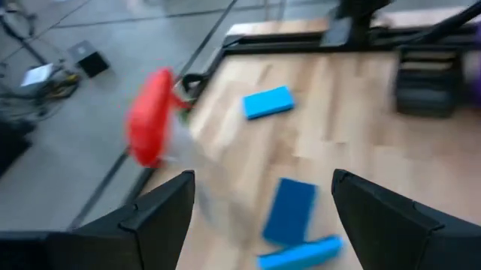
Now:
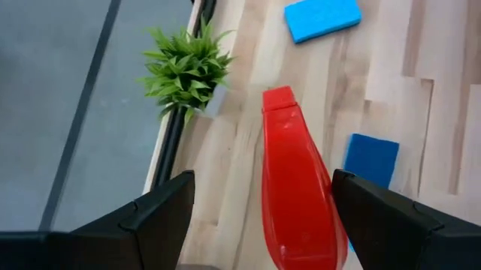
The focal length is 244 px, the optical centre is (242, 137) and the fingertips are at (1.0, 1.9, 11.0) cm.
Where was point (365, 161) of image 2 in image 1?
[289, 199]
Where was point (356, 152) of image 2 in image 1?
[283, 192]
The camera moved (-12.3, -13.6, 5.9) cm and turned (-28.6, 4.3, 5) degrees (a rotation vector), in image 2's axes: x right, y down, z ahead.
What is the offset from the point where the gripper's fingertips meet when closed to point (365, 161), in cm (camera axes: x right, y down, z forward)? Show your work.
Same point in image 1: (289, 199)
Lens distortion: small
Without the rotation = (289, 199) rotated by (28.6, -4.3, -5) degrees = (270, 71)
Disparity in x = 270 - 365 = -95 px
Pixels from centre = 270 - 242 = 28 px
Depth = (focal length × move right - pixels from centre × move ahead) / disparity = (244 × (-12.3) - 28 × 5.9) / (-95) = (-3001.2 - 165.2) / (-95) = -3166.4 / (-95) = 33.3 cm
Right of the camera ≈ 16.9 cm
Down from the camera ≈ 3.4 cm
From the fingertips = (right, down, depth) - fingertips = (16.9, 3.4, 33.3) - (1.0, 1.9, 11.0) = (15.9, 1.5, 22.3) cm
Between the fingers? no
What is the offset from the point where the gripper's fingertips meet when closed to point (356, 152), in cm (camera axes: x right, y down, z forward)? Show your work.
Same point in image 1: (283, 192)
Lens distortion: small
Without the rotation = (283, 192) rotated by (28.6, -4.3, -5) degrees = (264, 65)
Disparity in x = 264 - 356 = -92 px
Pixels from centre = 264 - 242 = 22 px
Depth = (focal length × move right - pixels from centre × move ahead) / disparity = (244 × (-12.3) - 22 × 5.9) / (-92) = (-3001.2 - 129.8) / (-92) = -3131 / (-92) = 34.0 cm
Right of the camera ≈ 16.0 cm
Down from the camera ≈ 2.2 cm
From the fingertips = (right, down, depth) - fingertips = (16.0, 2.2, 34.0) - (1.0, 1.9, 11.0) = (15.0, 0.3, 23.0) cm
Between the fingers? no
